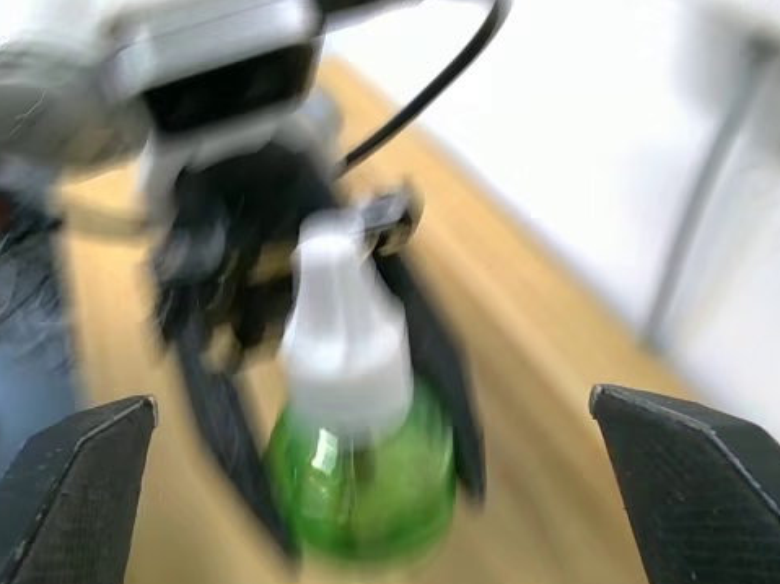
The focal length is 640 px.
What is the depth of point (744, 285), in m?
0.297
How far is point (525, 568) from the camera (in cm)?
29.3
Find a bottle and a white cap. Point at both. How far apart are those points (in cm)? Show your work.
Bottle: at (360, 449), depth ≈ 13.5 cm
White cap: at (346, 340), depth ≈ 12.3 cm
Difference in the image plane ≈ 2.3 cm
Depth difference = 13.5 - 12.3 = 1.2 cm
Distance = √(difference in the image plane² + depth difference²) = √(2.3² + 1.2²) = 2.6 cm
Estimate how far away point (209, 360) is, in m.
0.159
